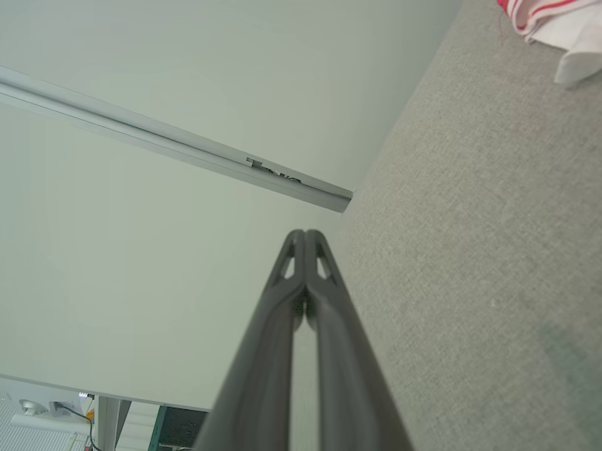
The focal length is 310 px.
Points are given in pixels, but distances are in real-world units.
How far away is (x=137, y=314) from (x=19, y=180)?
448mm

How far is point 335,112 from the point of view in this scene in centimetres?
61.7

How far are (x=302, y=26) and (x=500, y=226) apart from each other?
1.694ft

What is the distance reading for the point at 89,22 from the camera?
1.712 feet

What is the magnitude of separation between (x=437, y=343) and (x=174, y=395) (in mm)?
1205

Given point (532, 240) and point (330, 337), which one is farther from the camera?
point (532, 240)

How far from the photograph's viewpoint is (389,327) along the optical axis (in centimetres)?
23.8

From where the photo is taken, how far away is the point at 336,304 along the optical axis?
0.230ft

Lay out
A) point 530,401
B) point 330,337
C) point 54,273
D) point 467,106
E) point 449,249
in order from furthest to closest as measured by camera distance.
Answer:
point 54,273 > point 467,106 > point 449,249 > point 530,401 > point 330,337

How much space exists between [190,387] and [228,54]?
3.513 feet

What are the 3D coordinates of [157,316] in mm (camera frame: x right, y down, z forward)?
(-419, 266, 905)

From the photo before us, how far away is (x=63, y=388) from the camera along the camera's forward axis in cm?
104.3

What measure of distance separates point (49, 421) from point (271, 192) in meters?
1.757

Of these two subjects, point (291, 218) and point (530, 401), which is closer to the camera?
point (530, 401)

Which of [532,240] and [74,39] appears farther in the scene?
[74,39]

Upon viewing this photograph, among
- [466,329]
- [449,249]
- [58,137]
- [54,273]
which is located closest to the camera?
[466,329]

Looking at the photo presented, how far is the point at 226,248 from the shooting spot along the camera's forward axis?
2.602ft

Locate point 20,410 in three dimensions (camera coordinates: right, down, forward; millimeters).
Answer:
(-1382, 913, 1478)

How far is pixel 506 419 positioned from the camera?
14.0 cm

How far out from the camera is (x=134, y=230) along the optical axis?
0.752 m

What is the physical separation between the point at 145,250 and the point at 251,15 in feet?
1.922

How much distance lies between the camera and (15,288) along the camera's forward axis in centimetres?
81.6

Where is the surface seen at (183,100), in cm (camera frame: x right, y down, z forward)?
(-22.9, -24.4, 60.0)
